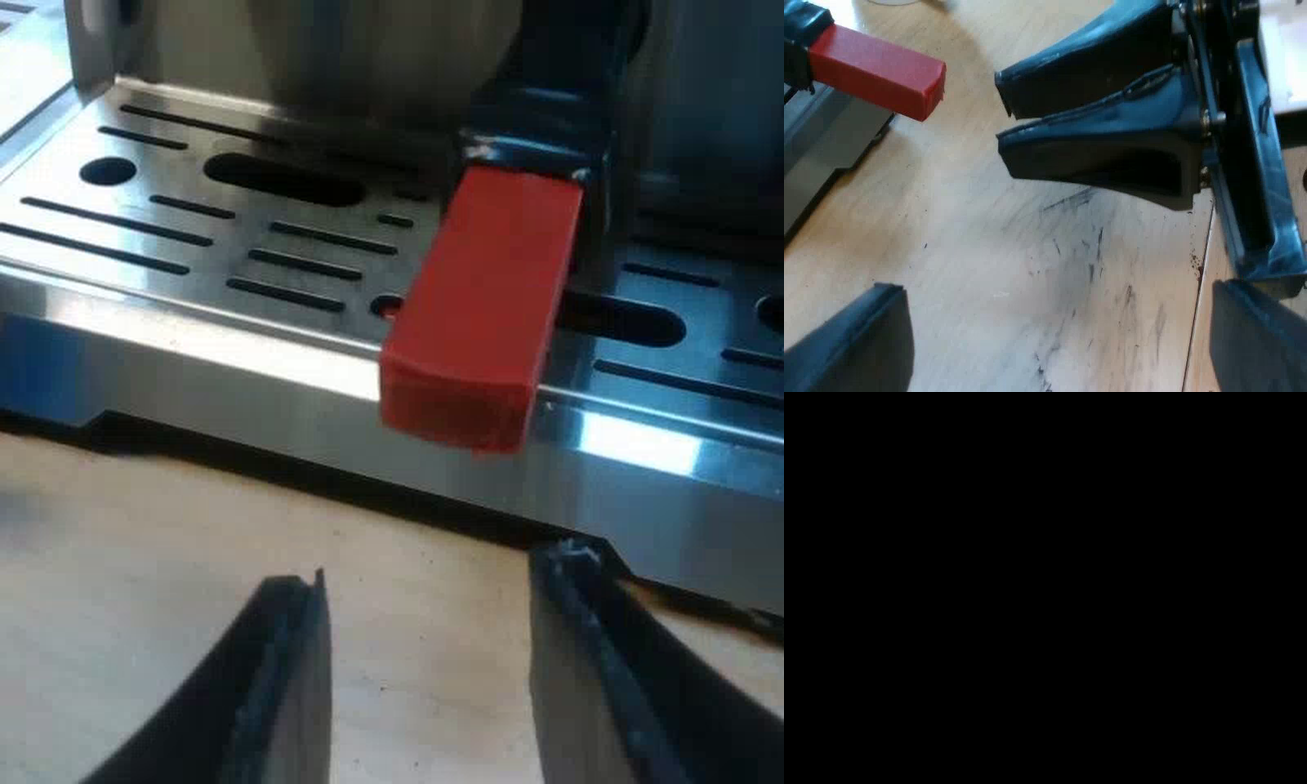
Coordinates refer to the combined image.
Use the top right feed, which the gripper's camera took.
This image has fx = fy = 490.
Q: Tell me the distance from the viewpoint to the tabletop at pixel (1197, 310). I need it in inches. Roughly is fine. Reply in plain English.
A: The depth at the tabletop at pixel (1197, 310) is 13 inches.
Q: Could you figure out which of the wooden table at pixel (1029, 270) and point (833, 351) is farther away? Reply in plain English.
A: From the camera's viewpoint, the farther of the wooden table at pixel (1029, 270) and point (833, 351) is the wooden table at pixel (1029, 270).
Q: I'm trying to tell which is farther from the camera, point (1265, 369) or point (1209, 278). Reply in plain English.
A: Out of point (1265, 369) and point (1209, 278), the one further from the camera is point (1209, 278).
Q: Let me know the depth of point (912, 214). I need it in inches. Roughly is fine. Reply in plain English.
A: The camera sees point (912, 214) at a depth of 13 inches.
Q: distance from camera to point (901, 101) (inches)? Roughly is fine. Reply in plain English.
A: Point (901, 101) lies at roughly 7 inches from the camera.
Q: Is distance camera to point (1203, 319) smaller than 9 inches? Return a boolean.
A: false
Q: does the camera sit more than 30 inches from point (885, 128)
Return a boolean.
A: false
